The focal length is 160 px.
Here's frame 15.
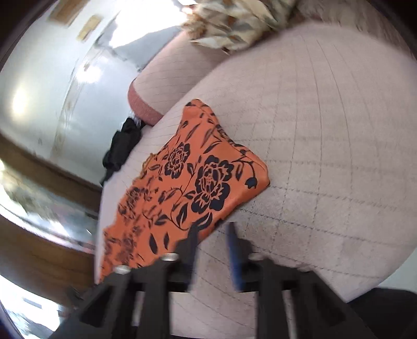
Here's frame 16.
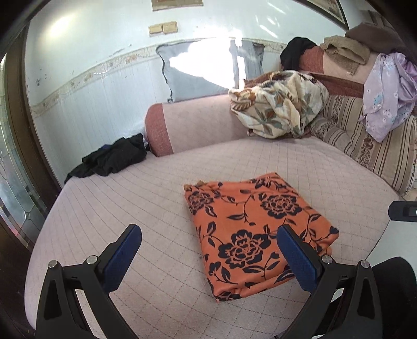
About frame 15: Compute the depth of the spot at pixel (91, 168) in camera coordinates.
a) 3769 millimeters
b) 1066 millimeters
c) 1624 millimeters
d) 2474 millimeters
b
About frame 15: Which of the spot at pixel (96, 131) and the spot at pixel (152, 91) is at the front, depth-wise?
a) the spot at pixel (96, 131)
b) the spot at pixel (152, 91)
b
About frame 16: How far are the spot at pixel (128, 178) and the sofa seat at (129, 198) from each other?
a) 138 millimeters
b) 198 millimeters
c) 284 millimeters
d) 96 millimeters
a
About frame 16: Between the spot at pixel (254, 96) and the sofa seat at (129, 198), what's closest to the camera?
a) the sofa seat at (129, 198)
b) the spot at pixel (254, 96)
a
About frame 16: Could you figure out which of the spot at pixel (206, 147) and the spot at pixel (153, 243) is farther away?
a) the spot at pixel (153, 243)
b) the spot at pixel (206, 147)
b
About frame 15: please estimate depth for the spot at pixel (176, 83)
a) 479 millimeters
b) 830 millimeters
a
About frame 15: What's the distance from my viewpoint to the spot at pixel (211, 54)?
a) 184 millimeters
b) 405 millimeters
b
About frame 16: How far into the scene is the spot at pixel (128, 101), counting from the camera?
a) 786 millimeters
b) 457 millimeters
a
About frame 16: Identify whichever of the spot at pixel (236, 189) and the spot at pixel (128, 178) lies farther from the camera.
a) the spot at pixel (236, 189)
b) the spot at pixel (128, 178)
b
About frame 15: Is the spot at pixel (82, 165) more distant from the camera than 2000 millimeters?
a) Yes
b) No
b
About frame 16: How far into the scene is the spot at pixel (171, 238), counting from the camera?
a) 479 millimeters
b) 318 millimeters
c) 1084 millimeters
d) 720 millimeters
b
